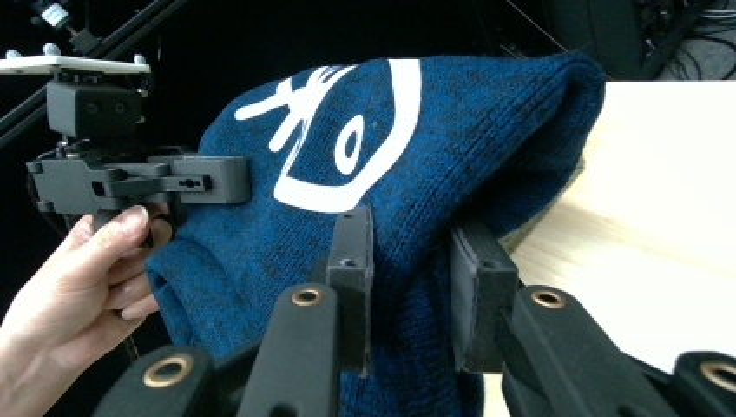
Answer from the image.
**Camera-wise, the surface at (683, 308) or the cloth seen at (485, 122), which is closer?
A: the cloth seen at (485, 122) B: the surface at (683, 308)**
A: the cloth seen at (485, 122)

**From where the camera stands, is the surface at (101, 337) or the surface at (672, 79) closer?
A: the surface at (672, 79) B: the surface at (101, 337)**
B: the surface at (101, 337)

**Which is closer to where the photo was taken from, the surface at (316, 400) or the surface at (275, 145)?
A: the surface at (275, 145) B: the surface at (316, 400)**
B: the surface at (316, 400)

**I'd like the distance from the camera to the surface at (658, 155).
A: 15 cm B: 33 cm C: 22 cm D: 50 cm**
B: 33 cm

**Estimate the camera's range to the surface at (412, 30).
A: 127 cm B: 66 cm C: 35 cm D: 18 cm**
A: 127 cm

